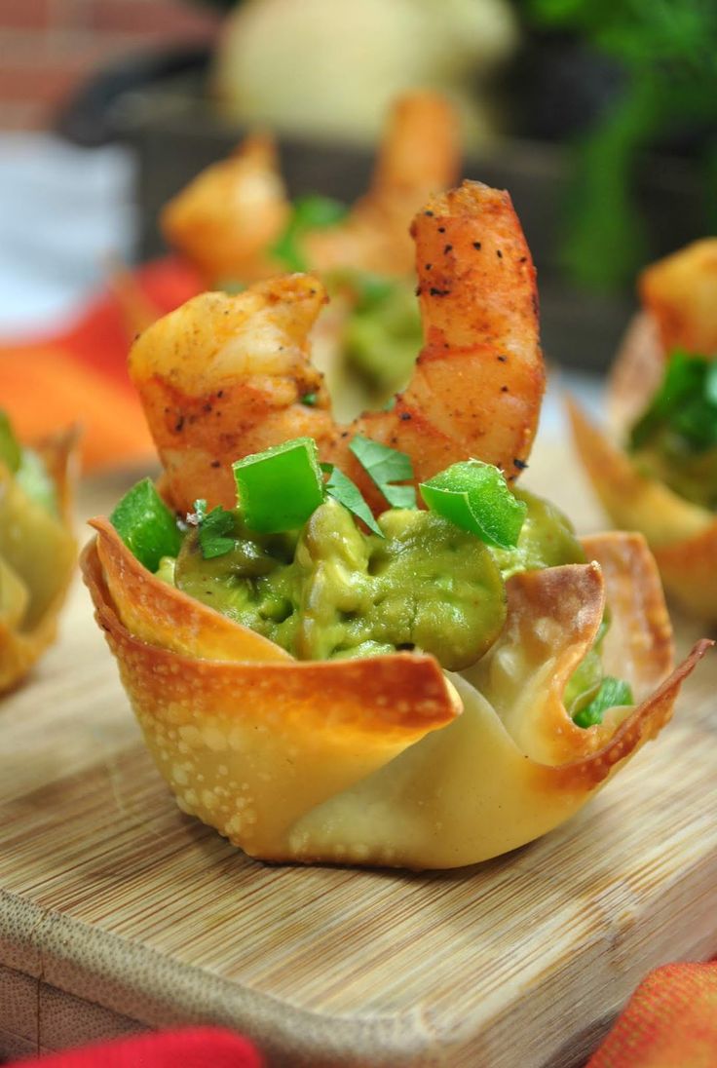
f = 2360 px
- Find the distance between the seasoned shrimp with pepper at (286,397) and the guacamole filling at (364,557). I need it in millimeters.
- 22mm.
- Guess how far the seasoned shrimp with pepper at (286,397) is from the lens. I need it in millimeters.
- 251mm.
